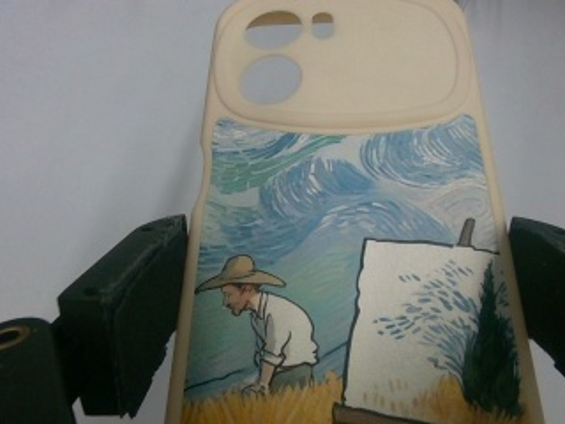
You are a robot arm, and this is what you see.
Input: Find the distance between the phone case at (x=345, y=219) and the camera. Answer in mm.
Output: 85
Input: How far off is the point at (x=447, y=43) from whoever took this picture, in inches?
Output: 4.0
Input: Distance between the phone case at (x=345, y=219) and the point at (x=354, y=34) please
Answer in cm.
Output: 5.8
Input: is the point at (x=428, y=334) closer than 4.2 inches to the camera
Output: Yes.
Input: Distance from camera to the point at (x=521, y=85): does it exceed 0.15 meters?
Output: Yes.
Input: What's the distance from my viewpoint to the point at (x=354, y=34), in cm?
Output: 10.8
